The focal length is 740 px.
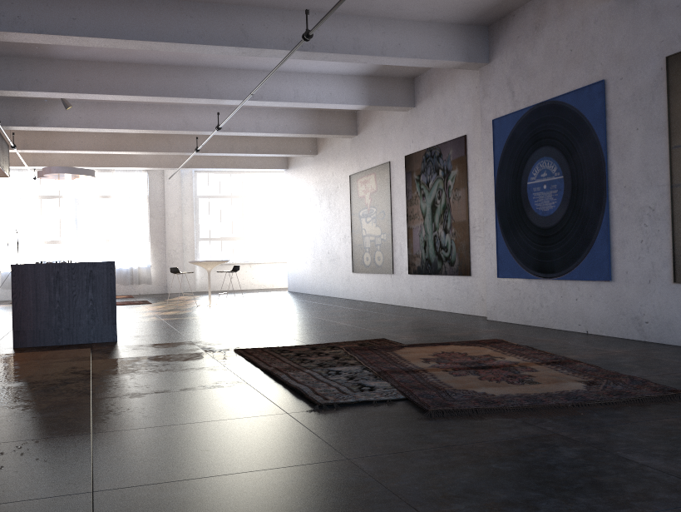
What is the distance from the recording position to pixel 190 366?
21.4 ft

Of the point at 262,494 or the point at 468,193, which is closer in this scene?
the point at 262,494

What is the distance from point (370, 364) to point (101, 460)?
9.75 ft

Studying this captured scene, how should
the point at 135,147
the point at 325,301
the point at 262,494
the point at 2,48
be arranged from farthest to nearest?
1. the point at 135,147
2. the point at 325,301
3. the point at 2,48
4. the point at 262,494

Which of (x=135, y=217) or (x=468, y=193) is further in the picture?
(x=135, y=217)

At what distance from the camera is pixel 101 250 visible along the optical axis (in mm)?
21984

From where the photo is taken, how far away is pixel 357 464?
3276 mm

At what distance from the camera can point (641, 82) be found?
23.5ft

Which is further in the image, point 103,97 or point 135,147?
point 135,147

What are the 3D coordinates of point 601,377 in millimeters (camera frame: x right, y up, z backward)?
(1819, -845, -5112)

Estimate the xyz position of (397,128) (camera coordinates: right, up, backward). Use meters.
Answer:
(1.05, 2.32, -13.42)

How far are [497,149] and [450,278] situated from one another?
262 centimetres

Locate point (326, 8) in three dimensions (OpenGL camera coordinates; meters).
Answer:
(-0.18, 3.03, -9.00)

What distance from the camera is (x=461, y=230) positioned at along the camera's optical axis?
11.2m

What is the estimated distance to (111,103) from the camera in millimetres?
13882

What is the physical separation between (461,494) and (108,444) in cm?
192

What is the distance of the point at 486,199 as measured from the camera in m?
10.1

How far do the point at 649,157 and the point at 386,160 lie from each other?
727 cm

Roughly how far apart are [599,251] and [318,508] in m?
5.93

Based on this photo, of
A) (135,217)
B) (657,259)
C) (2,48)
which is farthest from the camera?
(135,217)

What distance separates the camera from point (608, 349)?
22.1 feet

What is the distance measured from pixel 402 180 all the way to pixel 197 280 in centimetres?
1132

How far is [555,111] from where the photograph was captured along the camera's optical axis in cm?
850
